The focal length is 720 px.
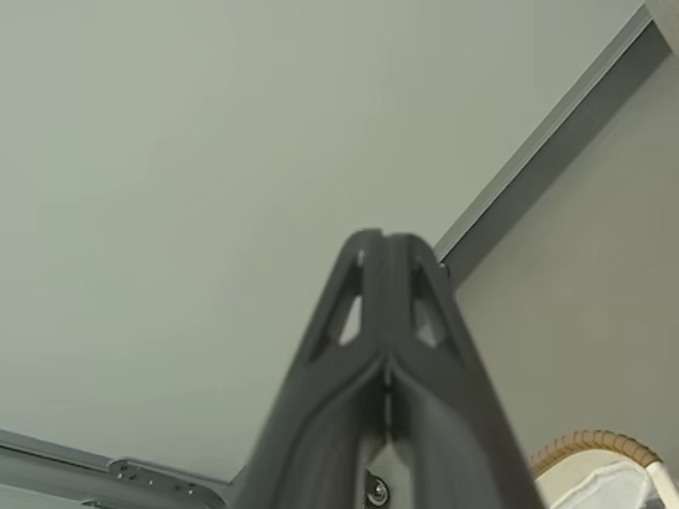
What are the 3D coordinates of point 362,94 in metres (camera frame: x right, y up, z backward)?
(0.022, 0.151, -0.665)

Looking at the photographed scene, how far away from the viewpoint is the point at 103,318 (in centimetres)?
78.5

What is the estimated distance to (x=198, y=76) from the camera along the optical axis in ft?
2.073

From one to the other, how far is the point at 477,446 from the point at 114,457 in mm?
930

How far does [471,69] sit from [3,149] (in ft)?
1.434

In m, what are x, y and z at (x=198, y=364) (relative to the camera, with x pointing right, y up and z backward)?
(-0.162, -0.127, -0.847)

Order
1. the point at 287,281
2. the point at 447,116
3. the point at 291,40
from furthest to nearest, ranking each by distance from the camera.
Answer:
the point at 287,281
the point at 447,116
the point at 291,40

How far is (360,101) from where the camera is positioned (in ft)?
2.195

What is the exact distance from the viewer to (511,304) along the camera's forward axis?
2.522 ft

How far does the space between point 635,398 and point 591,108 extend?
0.327 meters

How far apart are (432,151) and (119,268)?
13.50 inches

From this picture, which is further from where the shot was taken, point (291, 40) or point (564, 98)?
point (564, 98)

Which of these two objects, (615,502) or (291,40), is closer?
(615,502)

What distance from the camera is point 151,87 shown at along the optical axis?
2.069ft

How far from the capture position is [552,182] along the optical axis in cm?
78.4

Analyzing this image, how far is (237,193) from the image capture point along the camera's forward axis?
714mm

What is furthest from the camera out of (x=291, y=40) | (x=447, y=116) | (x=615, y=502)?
(x=447, y=116)

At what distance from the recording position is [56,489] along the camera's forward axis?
34.30 inches

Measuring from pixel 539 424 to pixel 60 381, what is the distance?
523 millimetres

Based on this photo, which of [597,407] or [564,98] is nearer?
[597,407]

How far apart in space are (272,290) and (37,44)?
1.134ft

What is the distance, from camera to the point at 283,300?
0.807 meters

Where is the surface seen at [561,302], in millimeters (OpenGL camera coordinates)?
(220, -47, -709)
